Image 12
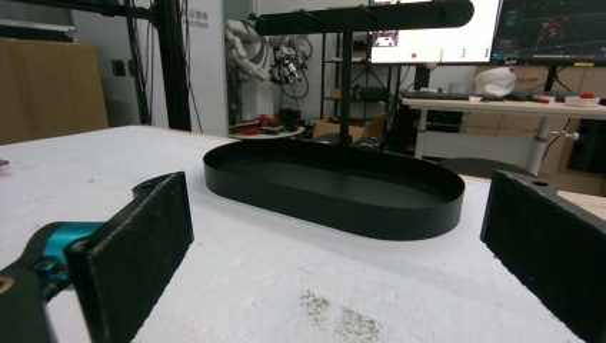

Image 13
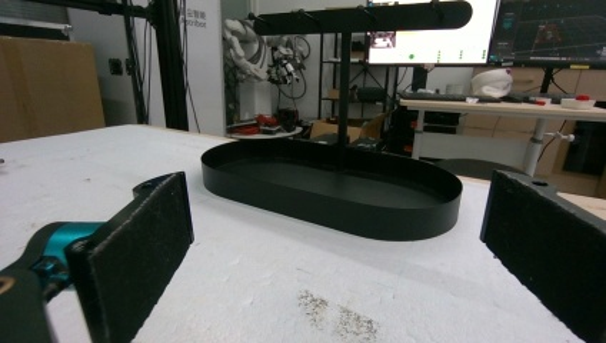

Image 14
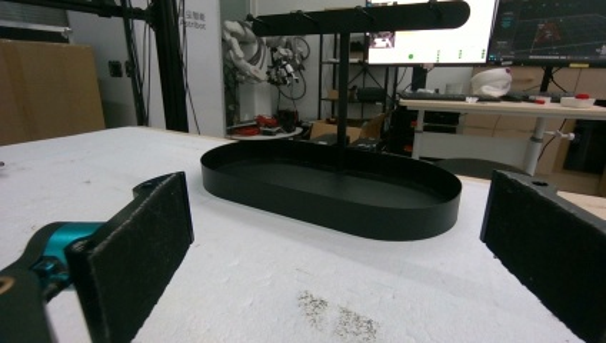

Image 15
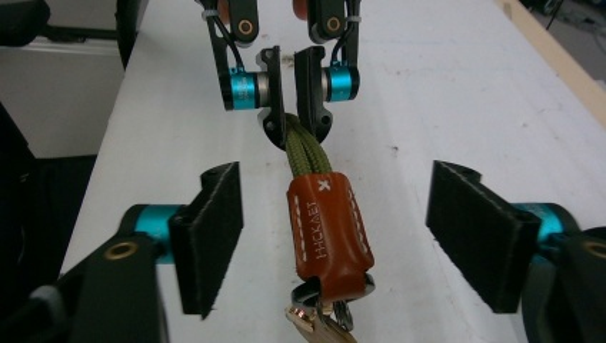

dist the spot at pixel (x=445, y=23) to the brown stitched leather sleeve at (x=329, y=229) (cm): 44.9
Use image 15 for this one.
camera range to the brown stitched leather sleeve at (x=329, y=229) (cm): 9.0
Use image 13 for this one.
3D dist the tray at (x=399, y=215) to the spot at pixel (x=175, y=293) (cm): 17.0
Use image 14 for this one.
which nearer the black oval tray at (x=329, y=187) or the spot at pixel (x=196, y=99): black oval tray at (x=329, y=187)
